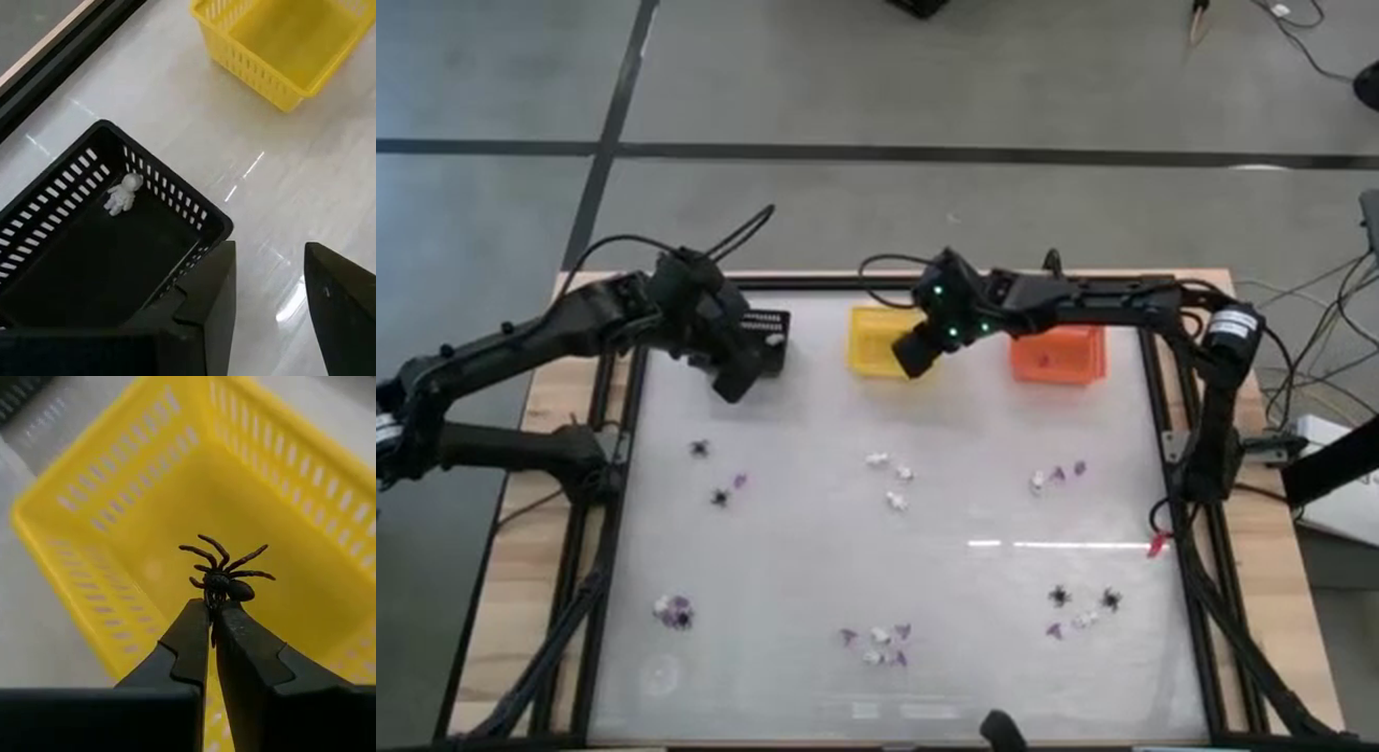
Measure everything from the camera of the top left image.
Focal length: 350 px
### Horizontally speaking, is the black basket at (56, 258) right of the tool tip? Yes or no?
no

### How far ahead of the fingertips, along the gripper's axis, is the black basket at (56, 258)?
12.0 centimetres

